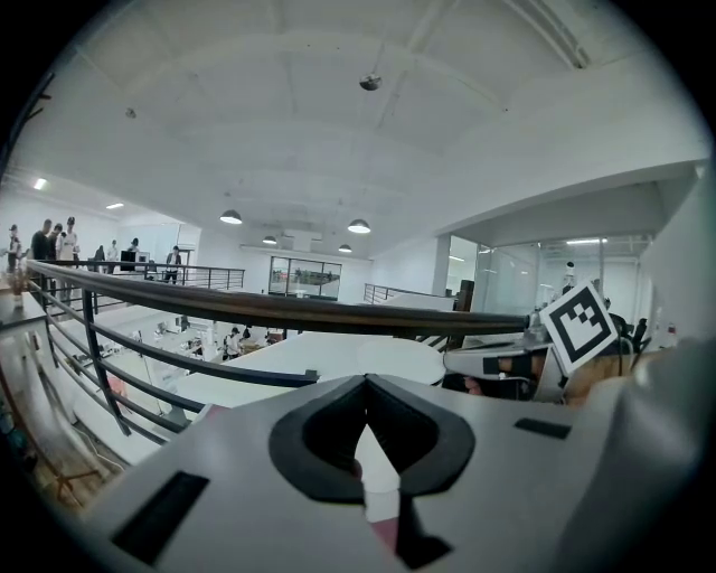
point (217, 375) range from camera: 0.366 m
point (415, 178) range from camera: 3.081 m
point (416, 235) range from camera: 3.394 m
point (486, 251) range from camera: 3.634 m
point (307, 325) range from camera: 0.400 m
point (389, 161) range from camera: 2.752 m
